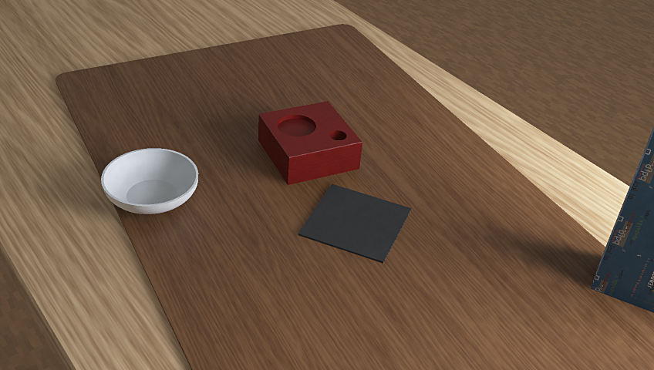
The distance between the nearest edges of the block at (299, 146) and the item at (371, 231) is 14 mm.
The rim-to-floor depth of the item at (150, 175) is 21 mm.
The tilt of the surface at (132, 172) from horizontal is 39°.
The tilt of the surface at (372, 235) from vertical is 90°.
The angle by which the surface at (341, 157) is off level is 90°.
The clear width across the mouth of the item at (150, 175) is 79 mm.
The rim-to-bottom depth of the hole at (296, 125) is 5 mm.
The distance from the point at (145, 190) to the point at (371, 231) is 207 mm.
